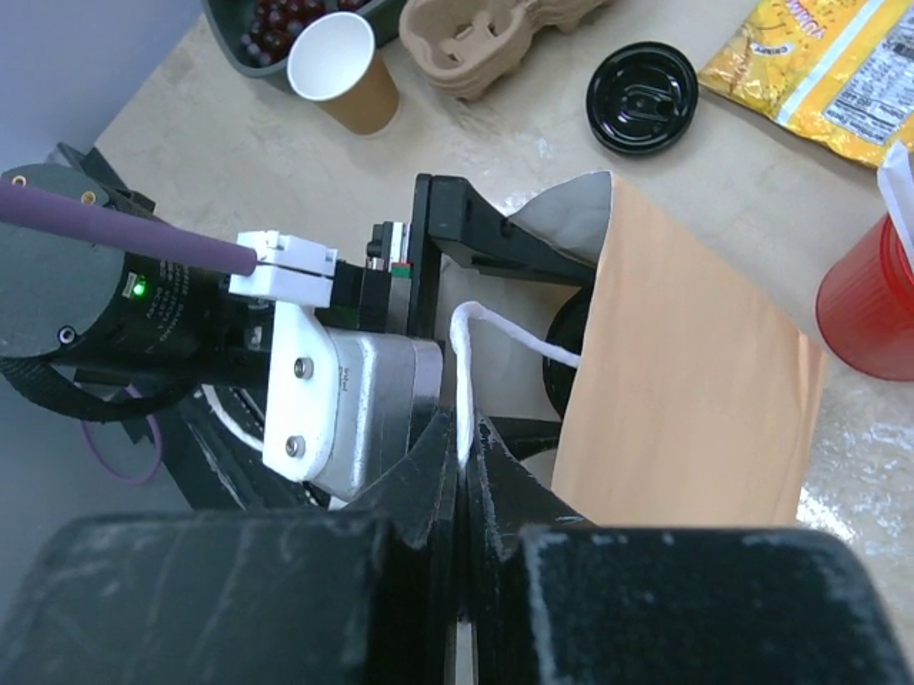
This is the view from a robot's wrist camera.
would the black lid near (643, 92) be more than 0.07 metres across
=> Yes
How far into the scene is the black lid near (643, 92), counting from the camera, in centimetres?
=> 47.5 centimetres.
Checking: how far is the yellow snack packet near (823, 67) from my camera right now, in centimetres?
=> Somewhere near 43.0 centimetres.
